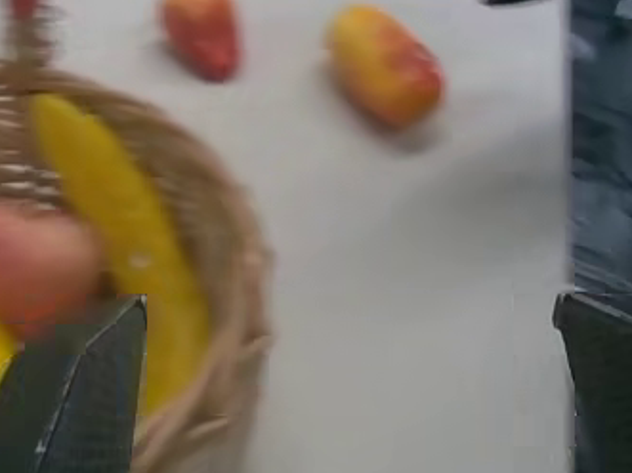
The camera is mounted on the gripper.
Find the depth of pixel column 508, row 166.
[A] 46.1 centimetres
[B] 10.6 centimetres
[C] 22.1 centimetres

A

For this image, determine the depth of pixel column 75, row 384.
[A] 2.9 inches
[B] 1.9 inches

A

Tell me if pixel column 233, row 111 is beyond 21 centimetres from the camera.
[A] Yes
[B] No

A

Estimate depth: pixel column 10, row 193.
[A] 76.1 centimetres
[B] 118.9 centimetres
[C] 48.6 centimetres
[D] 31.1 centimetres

D

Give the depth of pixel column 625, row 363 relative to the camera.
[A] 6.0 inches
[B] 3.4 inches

B

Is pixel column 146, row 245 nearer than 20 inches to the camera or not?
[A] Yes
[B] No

A

